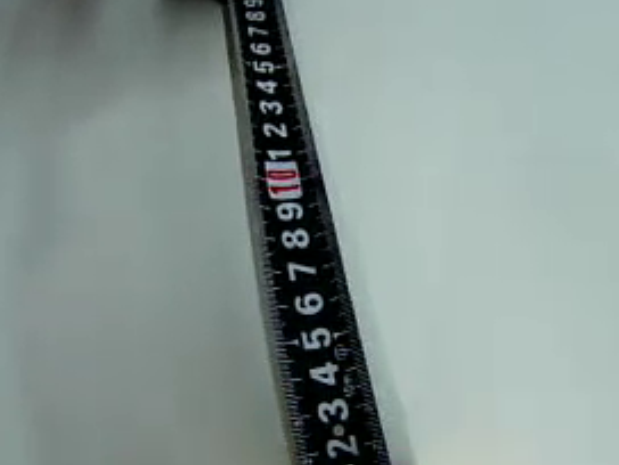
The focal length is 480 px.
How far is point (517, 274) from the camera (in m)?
0.14
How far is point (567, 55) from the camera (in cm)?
17.2
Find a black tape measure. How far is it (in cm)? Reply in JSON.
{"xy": [333, 420], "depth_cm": 10.8}
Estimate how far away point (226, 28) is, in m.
0.18
